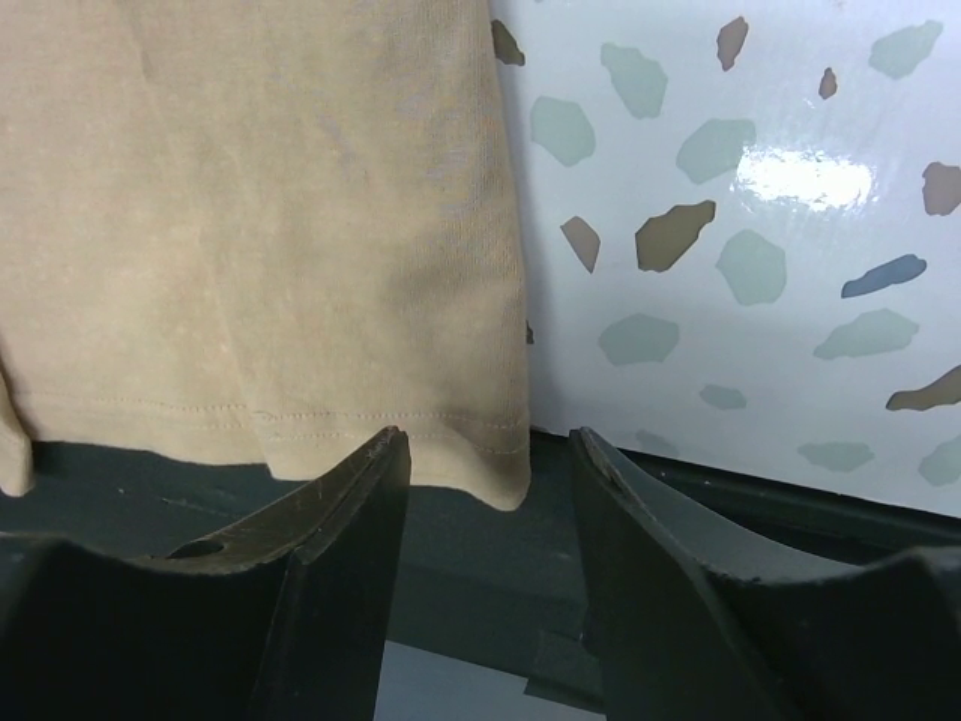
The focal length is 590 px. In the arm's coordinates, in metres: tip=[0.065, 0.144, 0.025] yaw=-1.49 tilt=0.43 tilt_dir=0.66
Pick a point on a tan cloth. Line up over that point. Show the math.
Tan cloth: at (262, 248)
Where the gripper would land: (500, 409)
Gap right in the image ≈ -0.066 m
Gap up in the image ≈ 0.039 m
Image right, in the arm's axes = (cos(yaw), sin(yaw)) = (cos(-1.49), sin(-1.49)) = (0.081, -0.997)
Image up, in the arm's axes = (-sin(yaw), cos(yaw)) = (0.997, 0.081)
Move = gap right · image right + gap up · image up = -0.066 · (0.081, -0.997) + 0.039 · (0.997, 0.081) = (0.034, 0.069) m
Target = tip + move = (0.065, 0.144) + (0.034, 0.069) = (0.099, 0.213) m
Distance to move = √(0.034² + 0.069²) = 0.077 m
Lined up before the move (within 0.02 m)? 0.077 ≥ 0.02, so no
